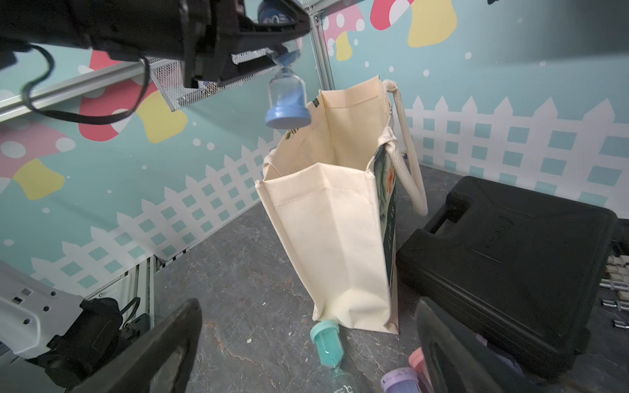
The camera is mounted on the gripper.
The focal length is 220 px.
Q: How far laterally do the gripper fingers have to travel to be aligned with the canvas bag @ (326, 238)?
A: 1.9 centimeters right
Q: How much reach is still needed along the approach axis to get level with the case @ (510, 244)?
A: about 15.7 centimeters
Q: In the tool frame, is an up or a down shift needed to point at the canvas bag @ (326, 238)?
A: down
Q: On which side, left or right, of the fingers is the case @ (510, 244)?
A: right
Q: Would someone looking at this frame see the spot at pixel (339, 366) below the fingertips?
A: yes
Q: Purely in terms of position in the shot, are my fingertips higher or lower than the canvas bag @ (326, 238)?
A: lower
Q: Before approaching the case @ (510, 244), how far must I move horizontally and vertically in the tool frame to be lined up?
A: 24.9 centimeters right / 9.2 centimeters down
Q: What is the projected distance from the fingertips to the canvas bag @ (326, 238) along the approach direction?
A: about 15.3 centimeters
